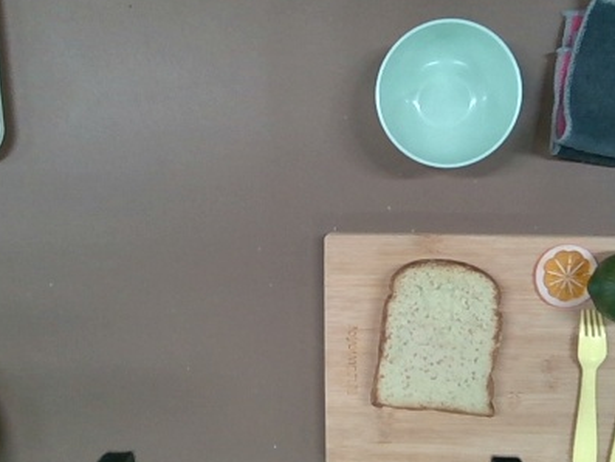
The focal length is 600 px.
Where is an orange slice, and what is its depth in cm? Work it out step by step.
Position in the image: (563, 272)
Edges: (565, 245), (565, 306)
Size in the image = 306 - 245 = 61 px
Physical size ≈ 5.5 cm
Distance = focal length × physical size / size in the image = 600 × 5.5 / 61 = 54.1 cm
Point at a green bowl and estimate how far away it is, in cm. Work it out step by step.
Position in the image: (450, 86)
Edges: (448, 19), (448, 166)
Size in the image = 166 - 19 = 147 px
Physical size ≈ 12.0 cm
Distance = focal length × physical size / size in the image = 600 × 12.0 / 147 = 49.0 cm
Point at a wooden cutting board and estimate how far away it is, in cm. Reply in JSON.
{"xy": [388, 442], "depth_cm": 58.7}
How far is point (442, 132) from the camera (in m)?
0.54
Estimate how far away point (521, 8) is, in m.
0.53
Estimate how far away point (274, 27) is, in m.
0.55
